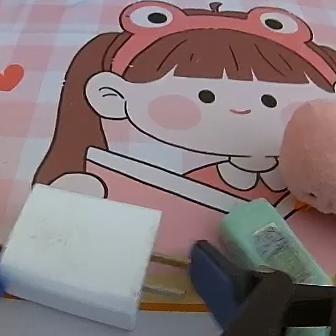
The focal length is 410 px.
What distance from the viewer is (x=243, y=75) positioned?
9.59 inches

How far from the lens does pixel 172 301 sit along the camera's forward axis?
0.514ft

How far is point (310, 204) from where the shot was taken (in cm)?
17.3

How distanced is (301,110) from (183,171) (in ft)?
0.21

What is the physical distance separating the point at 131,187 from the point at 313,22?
208 millimetres

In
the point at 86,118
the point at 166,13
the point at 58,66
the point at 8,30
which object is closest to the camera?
the point at 86,118

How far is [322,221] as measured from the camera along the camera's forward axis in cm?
18.6

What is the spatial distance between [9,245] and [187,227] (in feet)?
0.25

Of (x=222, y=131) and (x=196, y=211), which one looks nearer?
(x=196, y=211)

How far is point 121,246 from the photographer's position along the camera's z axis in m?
0.14

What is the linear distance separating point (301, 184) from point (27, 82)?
0.16 meters

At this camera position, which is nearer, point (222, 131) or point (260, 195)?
point (260, 195)

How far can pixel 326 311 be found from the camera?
0.290 feet

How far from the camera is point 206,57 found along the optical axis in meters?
0.25

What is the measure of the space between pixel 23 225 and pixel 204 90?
133 mm

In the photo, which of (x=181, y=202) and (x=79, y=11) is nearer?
(x=181, y=202)

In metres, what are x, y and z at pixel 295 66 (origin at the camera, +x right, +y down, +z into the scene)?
(0.085, -0.065, 0.256)

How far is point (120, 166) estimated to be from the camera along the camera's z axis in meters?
0.19

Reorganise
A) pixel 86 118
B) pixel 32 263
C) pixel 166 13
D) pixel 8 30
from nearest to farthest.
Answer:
pixel 32 263, pixel 86 118, pixel 8 30, pixel 166 13

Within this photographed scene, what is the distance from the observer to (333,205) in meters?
0.16

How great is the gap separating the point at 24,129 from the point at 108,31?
0.322ft

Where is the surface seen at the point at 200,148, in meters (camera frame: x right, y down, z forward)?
(0.016, -0.010, 0.205)

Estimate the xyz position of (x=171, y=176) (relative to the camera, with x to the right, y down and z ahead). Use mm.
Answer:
(2, 4, 193)
